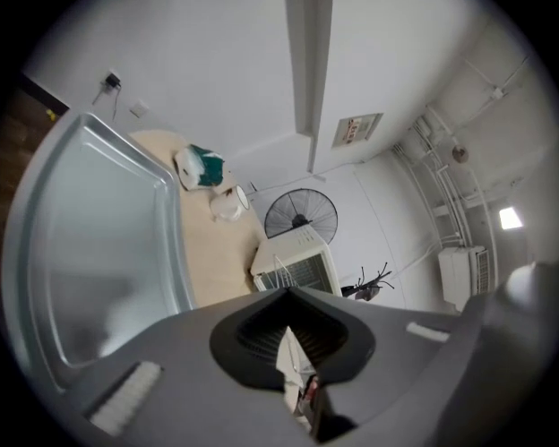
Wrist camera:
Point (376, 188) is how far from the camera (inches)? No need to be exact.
Around 66 inches.
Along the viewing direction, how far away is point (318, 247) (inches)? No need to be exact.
15 inches.
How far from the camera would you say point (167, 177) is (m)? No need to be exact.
Approximately 0.20 meters.
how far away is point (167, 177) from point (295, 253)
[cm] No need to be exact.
approx 37 centimeters
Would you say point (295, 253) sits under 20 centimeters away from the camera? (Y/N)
N
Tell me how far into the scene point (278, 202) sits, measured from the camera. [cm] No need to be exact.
Depth: 127 centimeters.
